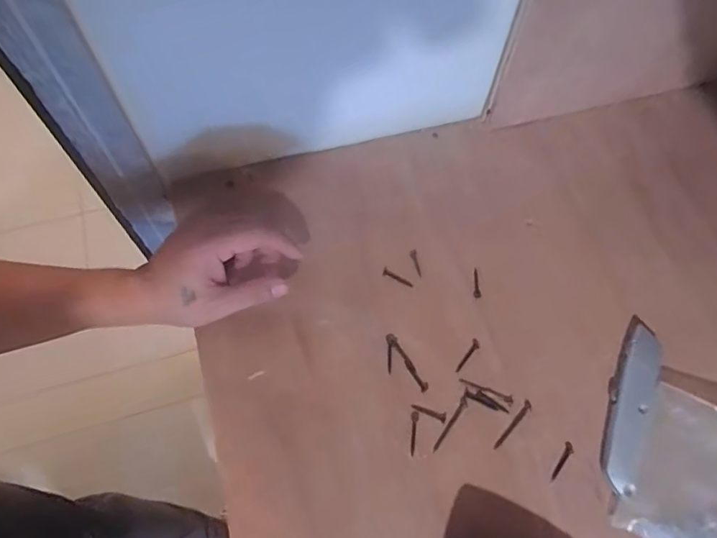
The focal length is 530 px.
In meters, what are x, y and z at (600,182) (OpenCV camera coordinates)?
(0.261, -0.094, 0.574)

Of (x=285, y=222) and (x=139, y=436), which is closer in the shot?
(x=285, y=222)

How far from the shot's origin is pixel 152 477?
128.9 centimetres

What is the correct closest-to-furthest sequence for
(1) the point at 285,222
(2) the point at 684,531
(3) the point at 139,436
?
(2) the point at 684,531, (1) the point at 285,222, (3) the point at 139,436

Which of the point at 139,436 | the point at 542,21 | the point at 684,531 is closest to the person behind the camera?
the point at 684,531

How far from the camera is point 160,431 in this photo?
1327 millimetres

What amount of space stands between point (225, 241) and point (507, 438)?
0.959ft

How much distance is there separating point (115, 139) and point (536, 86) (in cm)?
40.9

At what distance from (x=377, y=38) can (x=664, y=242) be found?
0.353 meters

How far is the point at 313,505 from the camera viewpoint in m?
0.431

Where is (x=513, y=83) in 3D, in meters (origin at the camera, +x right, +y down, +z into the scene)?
(0.157, -0.187, 0.537)

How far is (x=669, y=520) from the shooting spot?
42.1 centimetres

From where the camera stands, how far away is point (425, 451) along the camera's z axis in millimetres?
445

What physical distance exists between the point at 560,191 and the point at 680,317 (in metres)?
0.169

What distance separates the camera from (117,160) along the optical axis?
48.8cm

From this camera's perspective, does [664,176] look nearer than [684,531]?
No

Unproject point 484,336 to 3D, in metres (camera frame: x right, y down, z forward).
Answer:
(0.117, 0.062, 0.494)

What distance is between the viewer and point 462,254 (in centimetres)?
52.7

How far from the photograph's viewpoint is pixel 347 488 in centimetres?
43.6

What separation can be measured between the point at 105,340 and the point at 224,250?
1101mm

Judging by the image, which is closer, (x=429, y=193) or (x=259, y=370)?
(x=259, y=370)

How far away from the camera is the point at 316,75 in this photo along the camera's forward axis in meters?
0.522

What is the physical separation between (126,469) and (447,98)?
3.885ft
